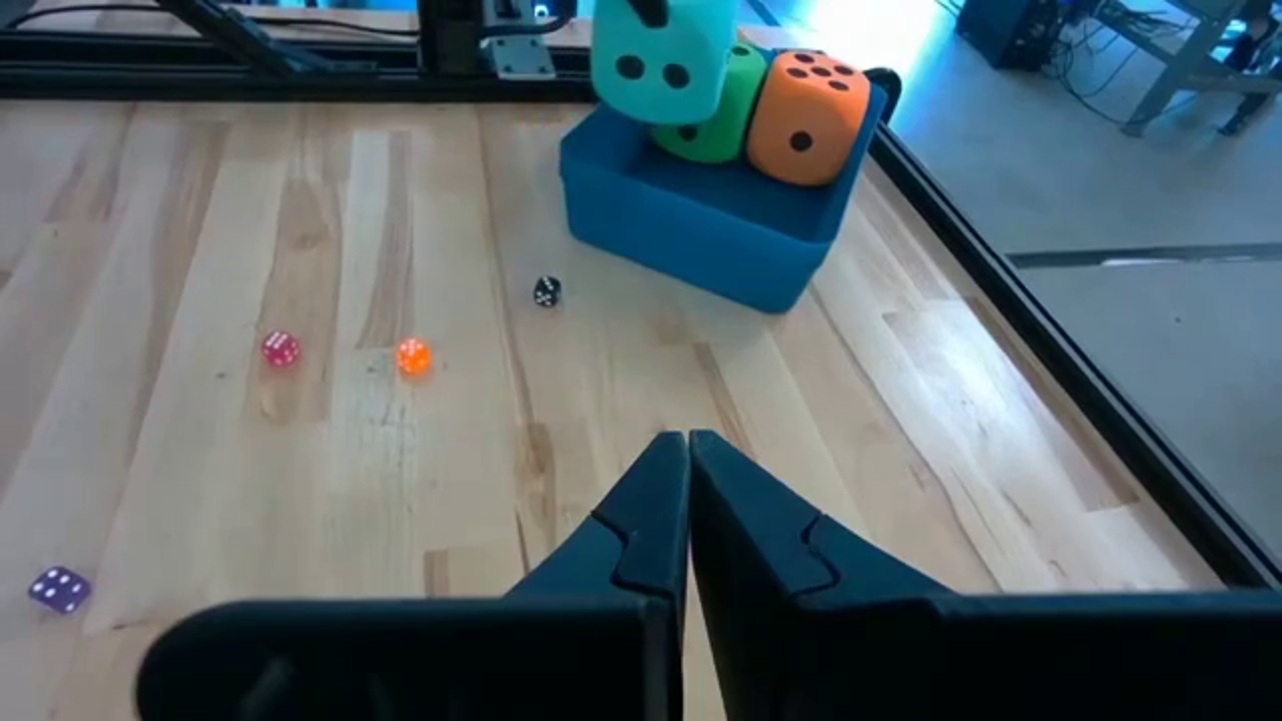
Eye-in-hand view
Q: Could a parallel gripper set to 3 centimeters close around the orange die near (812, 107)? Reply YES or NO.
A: NO
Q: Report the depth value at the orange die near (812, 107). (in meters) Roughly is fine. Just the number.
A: 0.49
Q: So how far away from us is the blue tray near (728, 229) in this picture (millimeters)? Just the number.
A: 393
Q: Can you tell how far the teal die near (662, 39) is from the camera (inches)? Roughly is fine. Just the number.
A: 15
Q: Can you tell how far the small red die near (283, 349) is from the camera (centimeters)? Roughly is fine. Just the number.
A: 35
